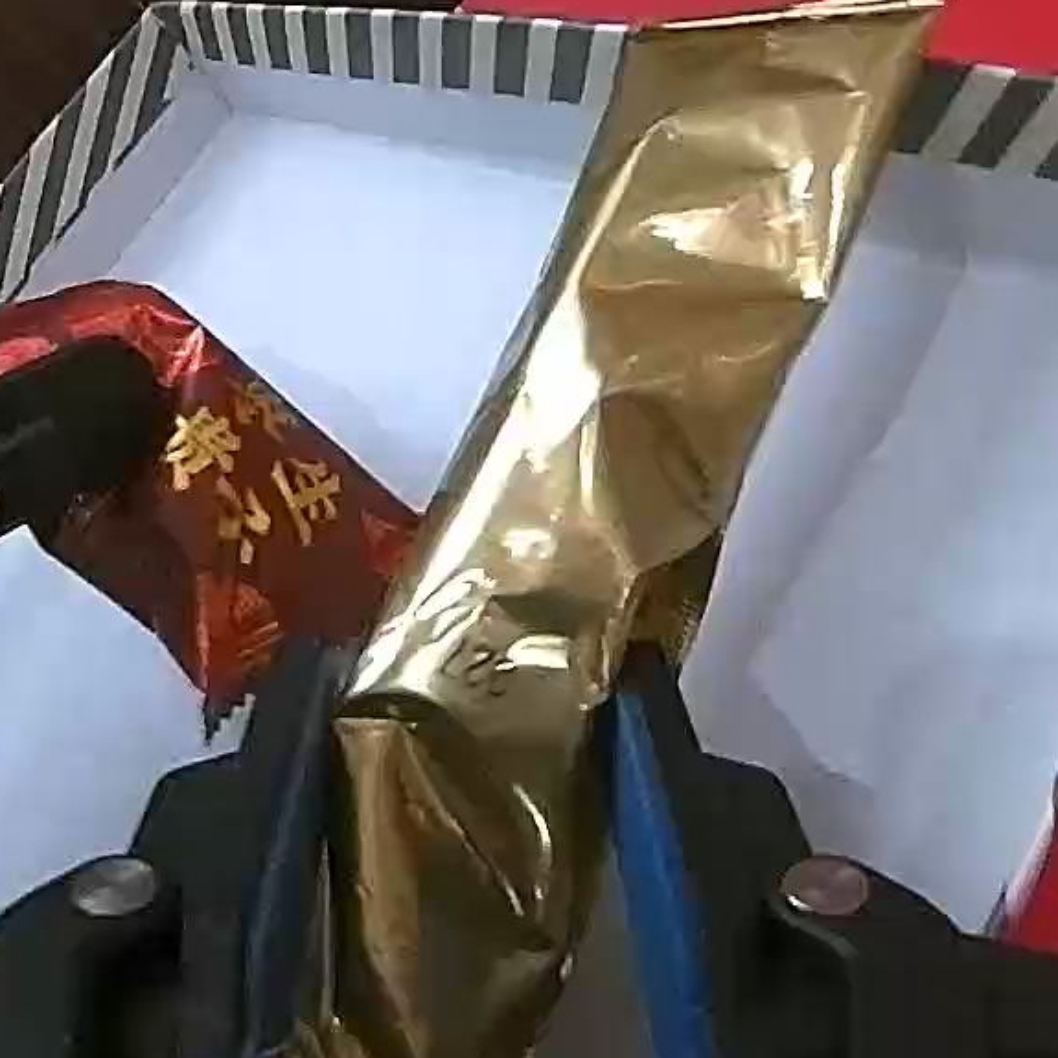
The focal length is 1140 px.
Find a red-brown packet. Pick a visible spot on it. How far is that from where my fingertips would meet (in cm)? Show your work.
Where the fingertips would meet: pixel (473, 687), depth ≈ 12.9 cm
Red-brown packet: pixel (256, 532), depth ≈ 14.7 cm
Ahead = object depth - fingertip depth = 14.7 - 12.9 = 1.8 cm
Right of the fingertips ≈ -2.8 cm
Down from the fingertips ≈ -1.6 cm
Distance = √(ahead² + right² + down²) = √(1.8² + (-2.8)² + (-1.6)²) = 3.7 cm
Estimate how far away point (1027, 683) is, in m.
0.123
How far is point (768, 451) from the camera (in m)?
0.157
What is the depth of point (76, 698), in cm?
18.7
